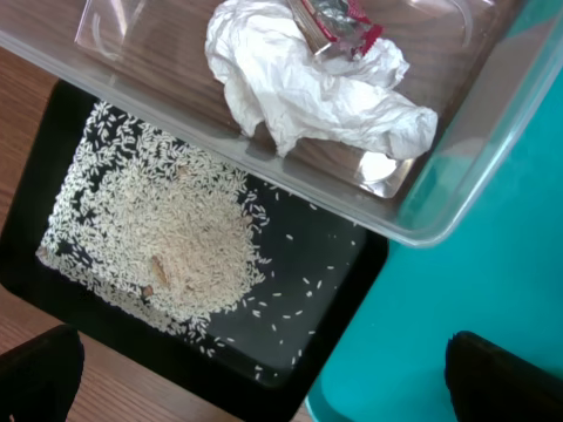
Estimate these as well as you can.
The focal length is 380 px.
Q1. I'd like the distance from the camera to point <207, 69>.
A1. Around 29.9 cm

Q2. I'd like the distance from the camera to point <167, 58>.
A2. Around 30.1 cm

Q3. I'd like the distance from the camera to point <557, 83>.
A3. Around 27.4 cm

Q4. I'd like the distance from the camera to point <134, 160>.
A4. Around 31.1 cm

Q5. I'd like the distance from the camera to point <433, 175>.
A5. Around 26.9 cm

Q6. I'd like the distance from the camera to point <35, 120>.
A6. Around 31.9 cm

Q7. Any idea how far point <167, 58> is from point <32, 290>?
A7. Around 22.6 cm

